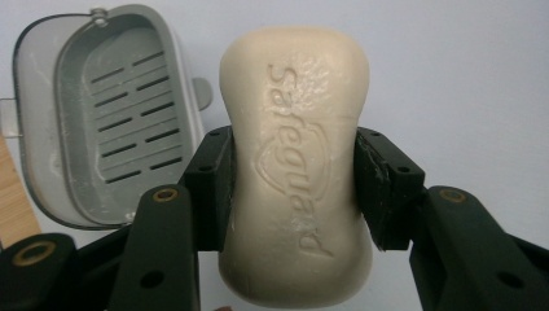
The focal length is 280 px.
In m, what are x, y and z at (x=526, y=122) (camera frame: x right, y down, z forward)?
(0.180, -0.024, 0.200)

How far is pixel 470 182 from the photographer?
0.193 metres

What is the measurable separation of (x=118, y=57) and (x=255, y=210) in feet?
0.472

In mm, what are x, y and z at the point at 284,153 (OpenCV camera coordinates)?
(3, -1, 81)

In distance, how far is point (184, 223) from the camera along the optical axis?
0.062 m

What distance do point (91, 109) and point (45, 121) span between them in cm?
2.5

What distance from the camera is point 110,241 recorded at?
0.067m

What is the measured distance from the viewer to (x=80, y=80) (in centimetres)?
17.2

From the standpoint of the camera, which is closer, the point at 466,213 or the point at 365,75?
the point at 466,213

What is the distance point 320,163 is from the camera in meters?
0.082

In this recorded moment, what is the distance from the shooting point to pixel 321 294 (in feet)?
0.271

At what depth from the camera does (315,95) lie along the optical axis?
3.16 inches

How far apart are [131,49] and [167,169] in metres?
0.076

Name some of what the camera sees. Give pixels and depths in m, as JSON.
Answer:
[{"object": "open grey soap dish", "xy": [104, 117], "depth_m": 0.167}, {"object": "cream soap bar", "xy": [295, 161], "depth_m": 0.081}]

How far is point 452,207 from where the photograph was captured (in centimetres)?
6.6

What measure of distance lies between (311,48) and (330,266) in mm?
63

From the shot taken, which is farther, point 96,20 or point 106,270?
point 96,20
